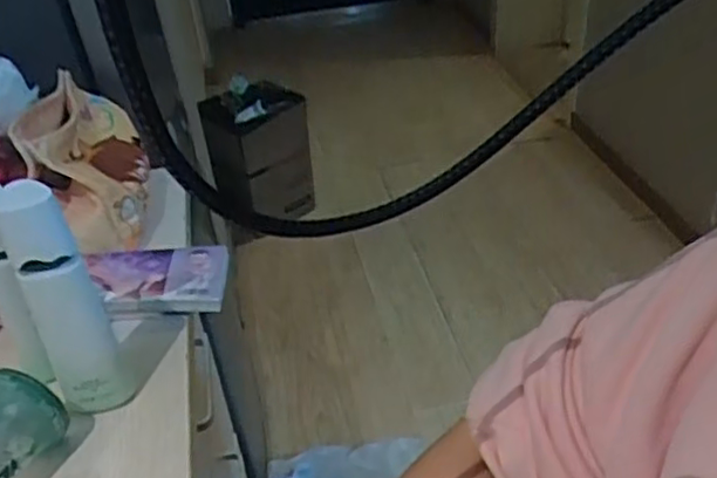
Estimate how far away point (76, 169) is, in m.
0.658
